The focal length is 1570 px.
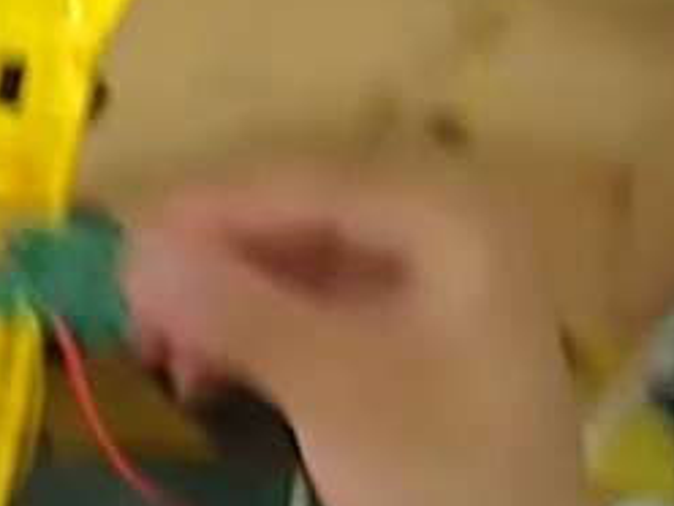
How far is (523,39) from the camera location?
481mm

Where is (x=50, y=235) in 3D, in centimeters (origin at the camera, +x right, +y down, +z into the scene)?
(-5.6, -0.3, 30.4)

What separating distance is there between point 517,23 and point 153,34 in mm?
111

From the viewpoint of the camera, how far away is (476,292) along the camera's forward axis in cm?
32.9

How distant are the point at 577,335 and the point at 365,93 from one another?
3.73 inches

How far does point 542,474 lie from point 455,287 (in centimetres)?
4.6

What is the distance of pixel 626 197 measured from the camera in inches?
18.80

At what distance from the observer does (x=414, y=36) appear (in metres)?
0.47

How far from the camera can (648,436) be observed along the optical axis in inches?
18.21

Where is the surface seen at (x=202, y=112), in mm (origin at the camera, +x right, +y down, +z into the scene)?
(-41, -43, 476)

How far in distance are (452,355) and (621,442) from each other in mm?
142

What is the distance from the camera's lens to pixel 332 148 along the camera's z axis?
1.523 ft

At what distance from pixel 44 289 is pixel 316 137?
6.74 inches

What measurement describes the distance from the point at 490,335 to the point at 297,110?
0.16 meters

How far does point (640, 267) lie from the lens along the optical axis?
0.47 metres

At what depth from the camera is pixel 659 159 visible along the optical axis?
0.47 meters

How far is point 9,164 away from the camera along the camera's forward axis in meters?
0.37

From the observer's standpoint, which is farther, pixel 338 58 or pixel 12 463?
pixel 338 58

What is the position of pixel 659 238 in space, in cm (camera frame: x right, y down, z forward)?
(9.2, -0.5, 46.5)

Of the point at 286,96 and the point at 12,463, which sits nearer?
the point at 12,463
